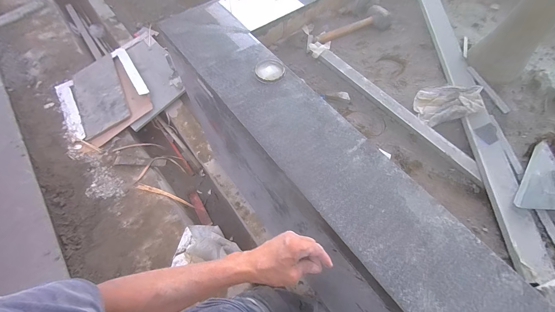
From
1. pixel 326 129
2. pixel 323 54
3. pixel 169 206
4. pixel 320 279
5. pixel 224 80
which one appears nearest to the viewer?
pixel 326 129

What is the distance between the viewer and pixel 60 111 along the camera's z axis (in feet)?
7.32

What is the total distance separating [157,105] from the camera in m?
2.05

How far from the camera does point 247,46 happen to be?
0.83 m

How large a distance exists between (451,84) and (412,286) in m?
0.67

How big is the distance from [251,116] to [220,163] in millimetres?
1075

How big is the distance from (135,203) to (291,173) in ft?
4.98

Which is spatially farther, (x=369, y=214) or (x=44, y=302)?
(x=369, y=214)

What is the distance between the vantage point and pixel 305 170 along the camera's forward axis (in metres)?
0.60

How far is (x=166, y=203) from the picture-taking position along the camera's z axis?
169.8 centimetres

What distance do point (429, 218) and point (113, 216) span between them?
182.6 centimetres

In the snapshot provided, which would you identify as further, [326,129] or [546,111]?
[546,111]

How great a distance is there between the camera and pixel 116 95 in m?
2.09

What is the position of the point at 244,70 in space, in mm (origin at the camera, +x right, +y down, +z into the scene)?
(-101, -257, 769)

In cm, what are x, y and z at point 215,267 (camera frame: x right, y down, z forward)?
(-9.6, 17.1, 39.3)

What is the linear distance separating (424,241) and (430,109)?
468mm

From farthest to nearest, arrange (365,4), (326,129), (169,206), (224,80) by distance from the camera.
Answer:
(169,206) > (365,4) > (224,80) > (326,129)

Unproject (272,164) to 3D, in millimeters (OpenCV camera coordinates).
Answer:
(-13, 22, 648)

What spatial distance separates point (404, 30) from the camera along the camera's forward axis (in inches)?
41.26

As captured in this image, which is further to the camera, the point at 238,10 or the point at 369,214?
the point at 238,10

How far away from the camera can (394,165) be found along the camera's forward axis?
60.9 centimetres

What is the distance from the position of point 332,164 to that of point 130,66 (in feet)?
7.64

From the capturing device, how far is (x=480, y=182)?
71.2cm
